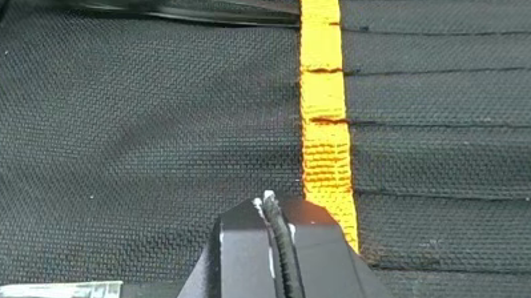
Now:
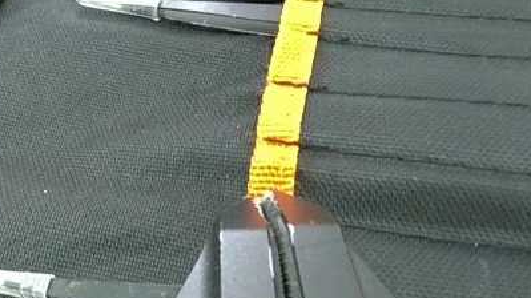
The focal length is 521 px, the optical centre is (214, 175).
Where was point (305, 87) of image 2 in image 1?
[339, 71]
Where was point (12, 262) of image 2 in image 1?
[72, 273]
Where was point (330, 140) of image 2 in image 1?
[376, 115]
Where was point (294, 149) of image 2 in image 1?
[343, 126]
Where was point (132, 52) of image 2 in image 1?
[153, 49]
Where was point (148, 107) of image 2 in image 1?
[181, 102]
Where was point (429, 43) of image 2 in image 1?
[446, 14]
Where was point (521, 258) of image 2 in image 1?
out of view
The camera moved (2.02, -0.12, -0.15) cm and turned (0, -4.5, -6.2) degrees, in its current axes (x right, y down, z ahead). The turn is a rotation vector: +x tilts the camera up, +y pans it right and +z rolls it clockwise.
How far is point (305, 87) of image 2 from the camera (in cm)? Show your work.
Match in image 1: (339, 71)
Lens distortion: small
Corrected for the turn = (339, 71) rotated by (0, 4.5, 6.2) degrees = (394, 85)
Parallax in x = 394 - 305 = 89 px
Pixels from centre = 394 - 214 = 180 px
Depth = (focal length * move right - pixels from centre * move ahead) / parallax = (521 * 2.02 - 180 * (-0.15)) / 89 = (1052.42 - (-27)) / 89 = 1079.42 / 89 = 12.1 cm
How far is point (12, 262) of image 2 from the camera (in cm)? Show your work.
Match in image 1: (72, 273)
Lens distortion: small
Corrected for the turn = (72, 273) rotated by (0, 4.5, 6.2) degrees = (106, 258)
Parallax in x = 106 - 12 = 94 px
Pixels from centre = 106 - 214 = -108 px
Depth = (focal length * move right - pixels from centre * move ahead) / parallax = (521 * 2.02 - (-108) * (-0.15)) / 94 = (1052.42 - 16.2) / 94 = 1036.22 / 94 = 11.0 cm
